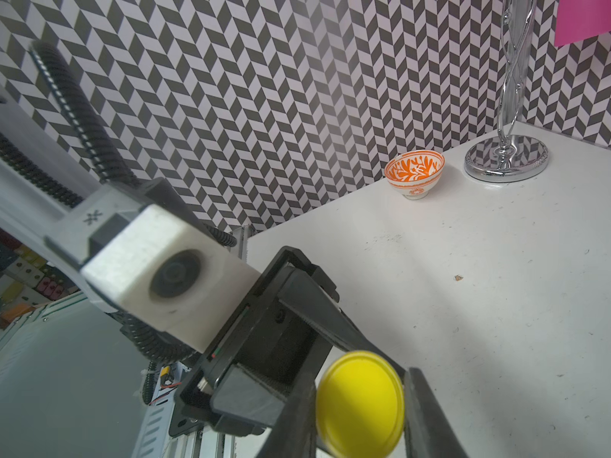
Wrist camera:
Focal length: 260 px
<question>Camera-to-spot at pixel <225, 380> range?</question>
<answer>Roughly 0.132 metres</answer>
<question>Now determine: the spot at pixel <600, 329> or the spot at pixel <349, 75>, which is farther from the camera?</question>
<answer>The spot at pixel <349, 75></answer>
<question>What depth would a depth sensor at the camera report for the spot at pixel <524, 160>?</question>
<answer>Roughly 0.430 metres</answer>
